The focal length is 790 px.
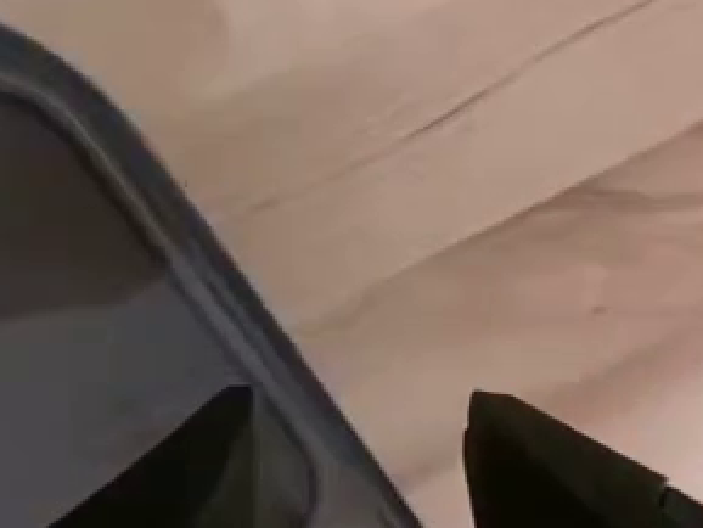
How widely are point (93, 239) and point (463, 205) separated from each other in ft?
0.234

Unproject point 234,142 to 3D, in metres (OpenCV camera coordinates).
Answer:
(-0.021, -0.021, 0.138)

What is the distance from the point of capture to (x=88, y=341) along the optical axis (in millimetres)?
139

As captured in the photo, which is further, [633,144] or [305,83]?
[633,144]

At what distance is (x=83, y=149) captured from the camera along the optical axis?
129mm

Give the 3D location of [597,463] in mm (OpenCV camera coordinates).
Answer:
(25, 20, 81)

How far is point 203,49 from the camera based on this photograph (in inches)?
5.16

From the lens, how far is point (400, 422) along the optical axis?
169 millimetres

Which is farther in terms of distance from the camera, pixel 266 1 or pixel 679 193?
pixel 679 193

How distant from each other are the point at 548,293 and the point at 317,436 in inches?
2.30

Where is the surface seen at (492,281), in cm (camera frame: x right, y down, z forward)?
(2.9, 0.4, 16.6)

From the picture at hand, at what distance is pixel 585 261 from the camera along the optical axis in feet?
0.568

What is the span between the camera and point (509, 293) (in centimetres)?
16.9

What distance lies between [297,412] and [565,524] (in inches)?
3.48

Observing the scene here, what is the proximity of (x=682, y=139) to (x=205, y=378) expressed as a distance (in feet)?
0.367

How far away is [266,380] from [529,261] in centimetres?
6.0

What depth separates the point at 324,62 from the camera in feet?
0.457

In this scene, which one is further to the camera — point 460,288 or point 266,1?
point 460,288

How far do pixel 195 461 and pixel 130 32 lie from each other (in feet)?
0.255

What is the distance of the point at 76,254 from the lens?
134 mm

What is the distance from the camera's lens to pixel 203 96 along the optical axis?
13.3 centimetres
